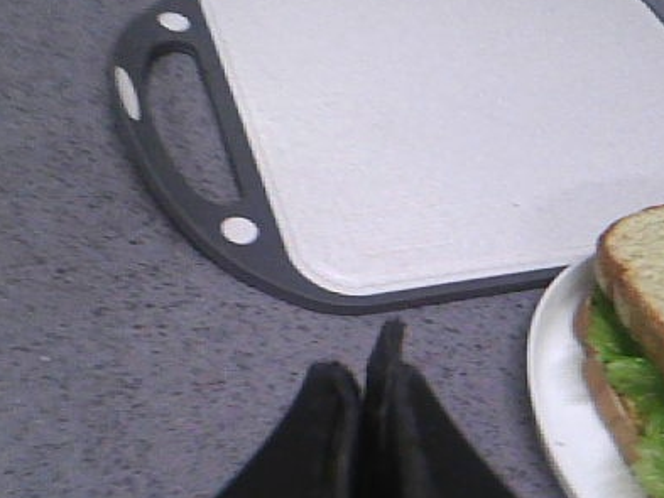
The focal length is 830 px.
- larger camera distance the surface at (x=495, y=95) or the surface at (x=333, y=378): the surface at (x=495, y=95)
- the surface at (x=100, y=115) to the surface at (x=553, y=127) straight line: 242 mm
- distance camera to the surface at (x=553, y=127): 460 mm
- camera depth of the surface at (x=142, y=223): 371 mm
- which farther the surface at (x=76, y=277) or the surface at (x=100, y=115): the surface at (x=100, y=115)
